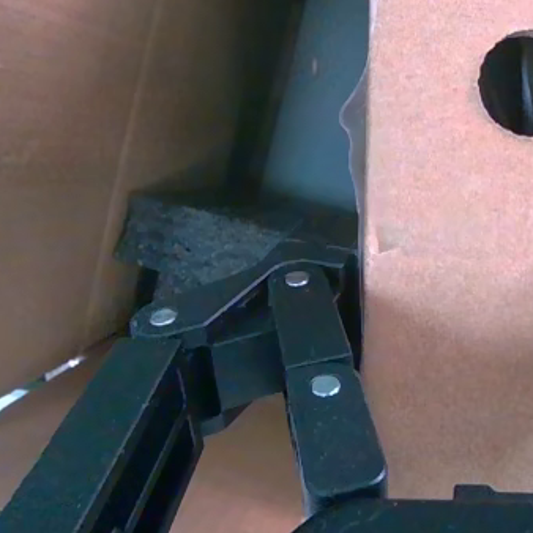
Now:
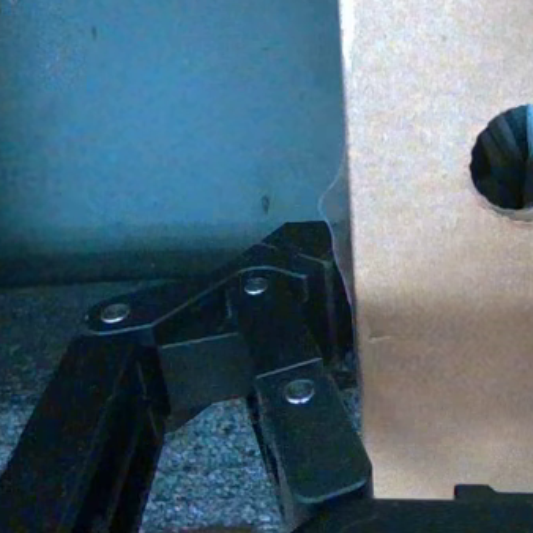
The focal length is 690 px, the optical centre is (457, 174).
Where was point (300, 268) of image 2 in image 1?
on the gripper
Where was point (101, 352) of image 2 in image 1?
on the gripper
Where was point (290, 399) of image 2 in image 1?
on the gripper
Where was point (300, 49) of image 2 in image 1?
hidden
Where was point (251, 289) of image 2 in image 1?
on the gripper
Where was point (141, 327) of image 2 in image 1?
on the gripper
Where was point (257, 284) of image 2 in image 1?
on the gripper
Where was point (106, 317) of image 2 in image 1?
on the gripper
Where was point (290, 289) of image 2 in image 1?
on the gripper
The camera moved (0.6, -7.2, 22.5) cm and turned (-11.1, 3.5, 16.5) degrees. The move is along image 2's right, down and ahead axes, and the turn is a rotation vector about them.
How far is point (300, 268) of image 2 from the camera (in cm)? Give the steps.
Same point in image 1: it moves with the camera, so can't triangulate
Estimated depth ≈ 12.0 cm
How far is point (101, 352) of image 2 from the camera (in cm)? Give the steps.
Same point in image 1: it moves with the camera, so can't triangulate
Estimated depth ≈ 9.7 cm
